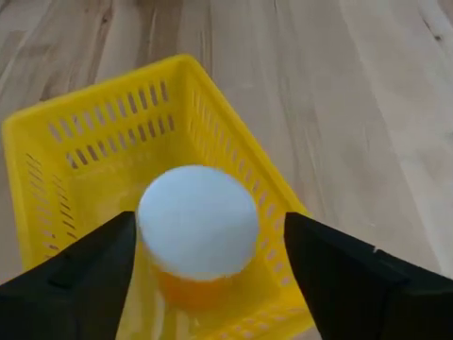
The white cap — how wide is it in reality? 0.042 meters
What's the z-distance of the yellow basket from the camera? 0.203 meters
